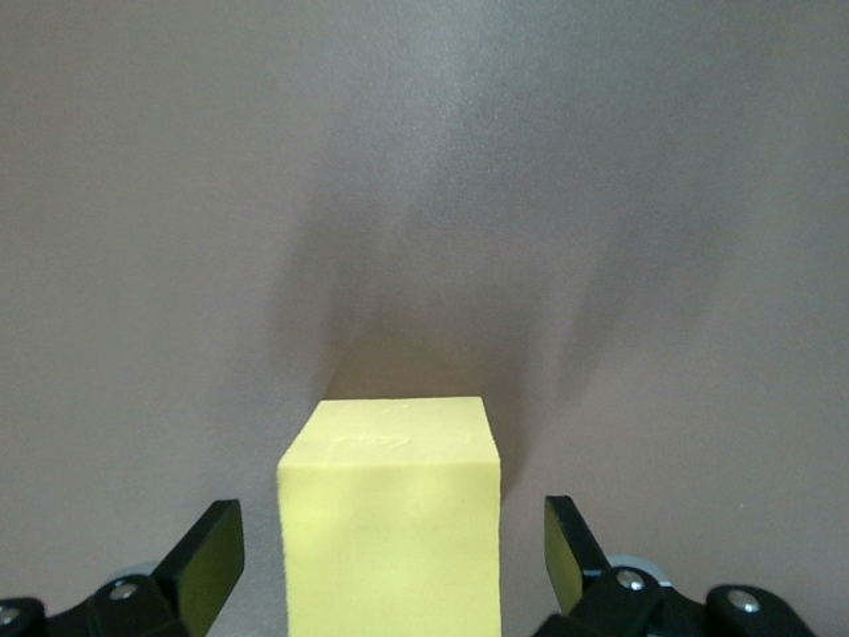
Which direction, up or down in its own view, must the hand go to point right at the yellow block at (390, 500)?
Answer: Up.
